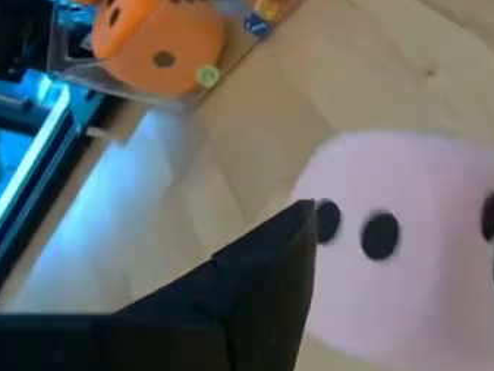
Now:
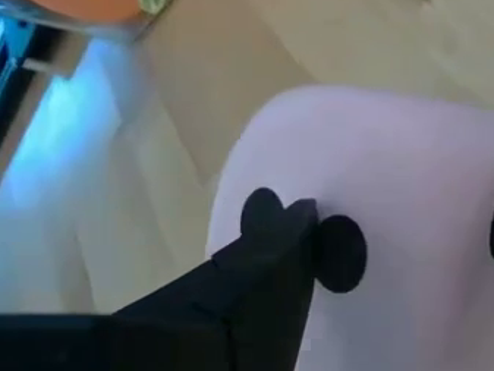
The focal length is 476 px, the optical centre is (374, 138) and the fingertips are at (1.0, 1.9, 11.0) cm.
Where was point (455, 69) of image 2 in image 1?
[453, 125]
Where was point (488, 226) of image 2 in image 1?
[479, 219]
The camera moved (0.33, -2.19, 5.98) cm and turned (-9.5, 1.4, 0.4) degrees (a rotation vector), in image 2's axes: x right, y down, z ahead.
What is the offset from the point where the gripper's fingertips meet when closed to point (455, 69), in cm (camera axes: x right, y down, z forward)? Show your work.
Match in image 1: (453, 125)
Lens distortion: small
Corrected for the turn = (453, 125) rotated by (9.5, -1.4, -0.4) degrees = (442, 45)
Parallax in y = 45 - 69 = -24 px
Pixels from centre = 45 - 138 = -93 px
Depth = (focal length × move down - pixels from centre × move ahead) / parallax = (476 × (-2.19) - (-93) × 5.98) / (-24) = (-1042.44 - (-556.14)) / (-24) = -486.3 / (-24) = 20.3 cm
Right of the camera = (x - centre x) × depth / focal length = (455 - 374) × 20.3 / 476 = 3.5 cm
Down from the camera = (y - centre y) × depth / focal length = (69 - 138) × 20.3 / 476 = -2.9 cm
From the fingertips = (right, down, depth) - fingertips = (3.5, -2.9, 20.3) - (1.0, 1.9, 11.0) = (2.5, -4.8, 9.3) cm
Between the fingers? no
